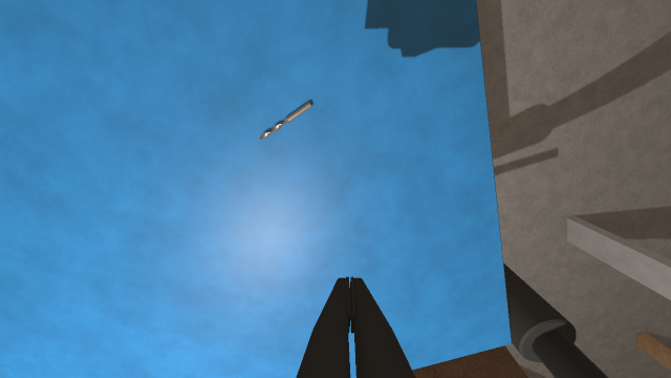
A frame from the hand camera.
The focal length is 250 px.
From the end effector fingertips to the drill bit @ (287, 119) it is 205 millimetres.
